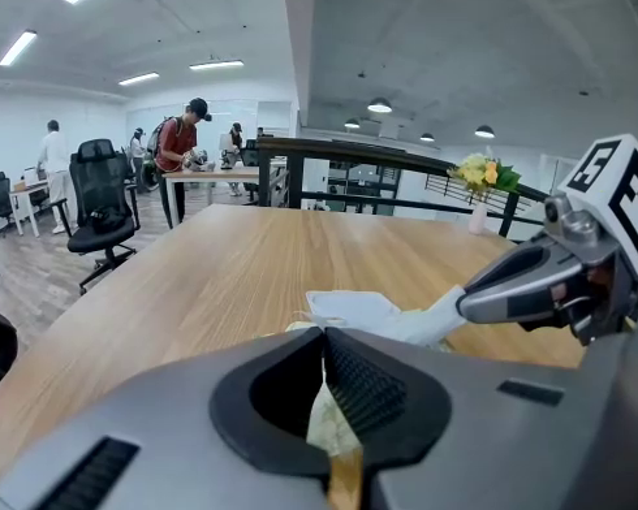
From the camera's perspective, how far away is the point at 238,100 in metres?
3.919

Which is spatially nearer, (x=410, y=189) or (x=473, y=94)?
(x=473, y=94)

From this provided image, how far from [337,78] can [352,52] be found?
49.52 inches

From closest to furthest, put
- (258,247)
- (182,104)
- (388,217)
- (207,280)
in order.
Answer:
1. (207,280)
2. (258,247)
3. (388,217)
4. (182,104)

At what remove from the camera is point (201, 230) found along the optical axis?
17.77 inches

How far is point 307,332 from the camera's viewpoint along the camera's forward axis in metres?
0.104

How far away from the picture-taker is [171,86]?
3.227 metres

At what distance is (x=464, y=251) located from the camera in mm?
488

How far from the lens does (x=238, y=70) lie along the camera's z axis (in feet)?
10.889

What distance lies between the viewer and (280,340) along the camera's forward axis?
0.092m

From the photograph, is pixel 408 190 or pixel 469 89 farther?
pixel 408 190

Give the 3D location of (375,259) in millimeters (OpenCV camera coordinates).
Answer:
(119, 11, 408)

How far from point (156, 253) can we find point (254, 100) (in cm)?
550.7

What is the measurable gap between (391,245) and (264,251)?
1.003 ft

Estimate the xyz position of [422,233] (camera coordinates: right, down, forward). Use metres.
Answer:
(0.334, -0.064, 0.589)

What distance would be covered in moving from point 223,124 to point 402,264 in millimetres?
5715

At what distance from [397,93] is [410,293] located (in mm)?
6278

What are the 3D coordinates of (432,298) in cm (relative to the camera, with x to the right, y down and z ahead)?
(18.8, 7.6, 30.1)

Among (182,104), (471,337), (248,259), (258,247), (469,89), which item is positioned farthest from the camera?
(182,104)

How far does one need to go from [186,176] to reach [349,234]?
5.512 feet

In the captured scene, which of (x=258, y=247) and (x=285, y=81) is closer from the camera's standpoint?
(x=258, y=247)

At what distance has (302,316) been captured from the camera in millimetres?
253

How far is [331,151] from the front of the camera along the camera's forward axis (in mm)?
758
